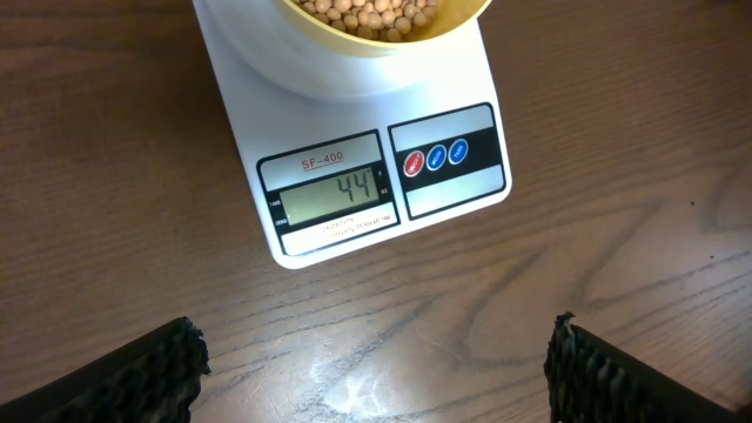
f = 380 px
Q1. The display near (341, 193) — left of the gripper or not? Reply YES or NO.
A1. YES

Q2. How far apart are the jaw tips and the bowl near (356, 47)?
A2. 112 mm

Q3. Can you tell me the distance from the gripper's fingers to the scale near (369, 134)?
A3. 137 mm

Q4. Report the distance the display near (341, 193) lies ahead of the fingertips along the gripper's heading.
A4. 122 mm

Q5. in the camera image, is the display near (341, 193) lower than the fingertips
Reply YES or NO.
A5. NO

